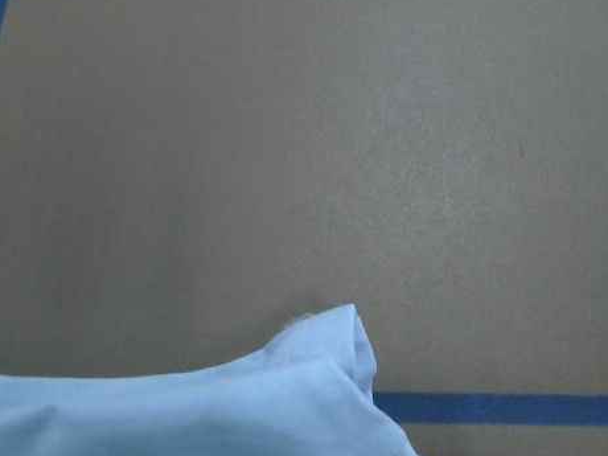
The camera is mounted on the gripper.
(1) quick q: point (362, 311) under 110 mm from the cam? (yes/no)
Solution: No
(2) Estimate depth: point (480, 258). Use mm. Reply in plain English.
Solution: The depth is 222 mm.
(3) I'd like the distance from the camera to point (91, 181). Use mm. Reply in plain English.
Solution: The depth is 227 mm.
